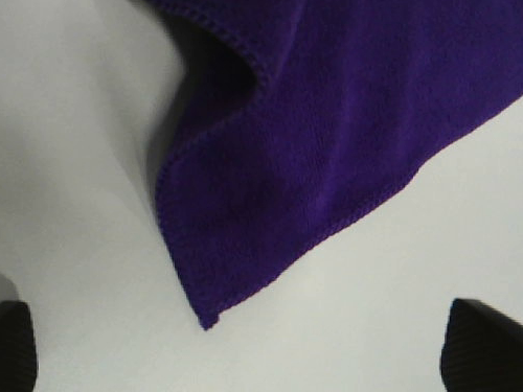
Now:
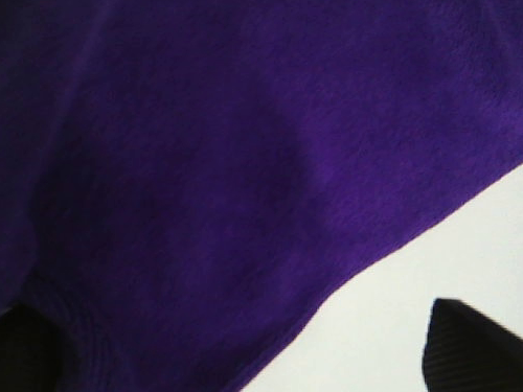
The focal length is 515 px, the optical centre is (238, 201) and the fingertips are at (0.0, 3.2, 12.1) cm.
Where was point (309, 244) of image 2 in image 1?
[413, 115]
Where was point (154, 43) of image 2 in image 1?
out of view
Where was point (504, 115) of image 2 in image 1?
out of view
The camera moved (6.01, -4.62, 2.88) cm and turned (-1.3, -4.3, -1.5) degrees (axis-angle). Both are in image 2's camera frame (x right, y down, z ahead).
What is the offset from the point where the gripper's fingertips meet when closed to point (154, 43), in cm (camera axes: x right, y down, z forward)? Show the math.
In image 1: out of view, so can't triangulate
Depth by eye ~ 11.9 cm
Right of the camera = (x - centre x) * depth / focal length = (154 - 238) * 11.9 / 515 = -1.9 cm
Down from the camera = (y - centre y) * depth / focal length = (43 - 201) * 11.9 / 515 = -3.7 cm
From the fingertips = (right, down, depth) - fingertips = (-1.9, -3.7, 11.9) - (0.0, 3.2, 12.1) = (-1.9, -6.9, -0.2) cm
Between the fingers? no
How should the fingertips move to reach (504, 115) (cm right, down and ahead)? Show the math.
In image 1: out of view, so can't triangulate
Depth by eye ~ 18.0 cm
Right of the camera = (x - centre x) * depth / focal length = (504 - 238) * 18.0 / 515 = 9.3 cm
Down from the camera = (y - centre y) * depth / focal length = (115 - 201) * 18.0 / 515 = -3.0 cm
From the fingertips = (right, down, depth) - fingertips = (9.3, -3.0, 18.0) - (0.0, 3.2, 12.1) = (9.3, -6.2, 5.9) cm
Between the fingers? no
